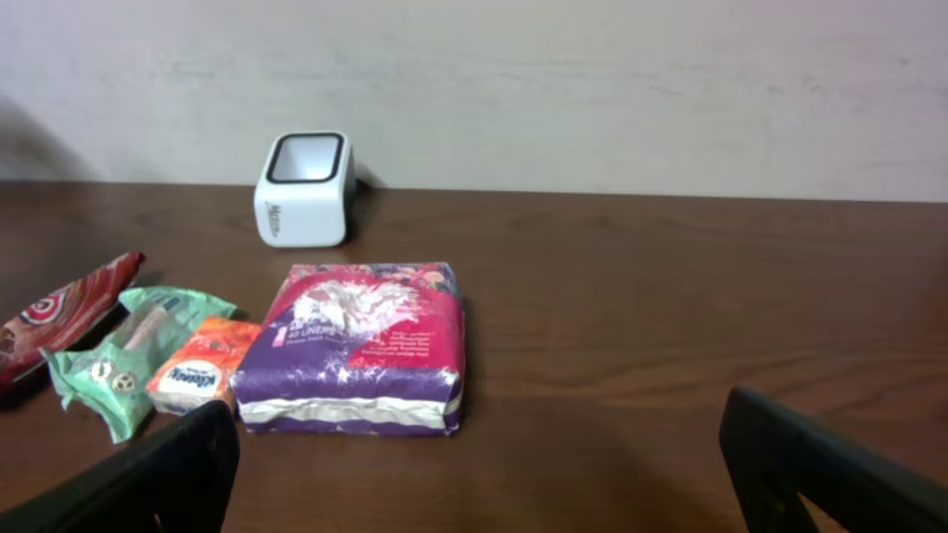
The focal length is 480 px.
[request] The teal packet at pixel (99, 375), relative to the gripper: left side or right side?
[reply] left
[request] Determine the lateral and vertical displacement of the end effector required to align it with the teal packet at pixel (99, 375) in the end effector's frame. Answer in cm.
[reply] left by 22.5 cm / down by 11.0 cm
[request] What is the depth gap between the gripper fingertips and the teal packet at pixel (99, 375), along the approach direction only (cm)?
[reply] 16.0 cm
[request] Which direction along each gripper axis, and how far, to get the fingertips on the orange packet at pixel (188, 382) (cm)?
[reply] left by 16.9 cm / down by 11.3 cm / forward by 15.8 cm
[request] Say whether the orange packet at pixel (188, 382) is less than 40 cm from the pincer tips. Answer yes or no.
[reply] yes
